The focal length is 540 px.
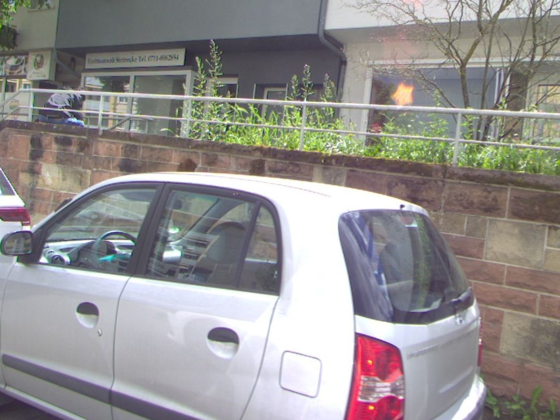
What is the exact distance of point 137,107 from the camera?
15.0 m

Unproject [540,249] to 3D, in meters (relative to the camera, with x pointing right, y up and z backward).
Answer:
(1.85, -0.27, -3.65)

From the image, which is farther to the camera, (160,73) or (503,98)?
(160,73)

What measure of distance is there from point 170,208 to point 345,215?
944mm

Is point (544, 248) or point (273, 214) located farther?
point (544, 248)

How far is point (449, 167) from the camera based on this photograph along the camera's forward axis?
13.4 ft

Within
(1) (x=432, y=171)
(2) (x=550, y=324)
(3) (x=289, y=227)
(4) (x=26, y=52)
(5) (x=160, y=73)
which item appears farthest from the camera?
(4) (x=26, y=52)

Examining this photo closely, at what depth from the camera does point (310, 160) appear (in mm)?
4890

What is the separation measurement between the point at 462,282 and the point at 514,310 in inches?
32.1

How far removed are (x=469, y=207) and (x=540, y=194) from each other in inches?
20.5

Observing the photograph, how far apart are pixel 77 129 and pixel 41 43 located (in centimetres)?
1108

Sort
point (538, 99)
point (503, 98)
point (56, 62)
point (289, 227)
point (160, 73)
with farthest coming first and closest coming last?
point (56, 62)
point (160, 73)
point (503, 98)
point (538, 99)
point (289, 227)

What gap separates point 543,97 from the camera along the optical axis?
16.1ft

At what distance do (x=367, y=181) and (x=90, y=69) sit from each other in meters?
13.2

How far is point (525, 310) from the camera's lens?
373 cm

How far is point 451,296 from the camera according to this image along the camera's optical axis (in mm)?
3146

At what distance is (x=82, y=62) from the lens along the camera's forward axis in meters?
16.9

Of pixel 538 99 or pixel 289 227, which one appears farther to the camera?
pixel 538 99

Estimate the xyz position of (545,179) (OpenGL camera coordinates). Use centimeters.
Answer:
(186, 21, -362)

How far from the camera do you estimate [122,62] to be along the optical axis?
49.0 feet

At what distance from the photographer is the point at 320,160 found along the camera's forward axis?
479 centimetres

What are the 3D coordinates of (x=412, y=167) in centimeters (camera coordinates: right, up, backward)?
(105, 33, -423)

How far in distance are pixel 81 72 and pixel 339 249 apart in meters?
16.4
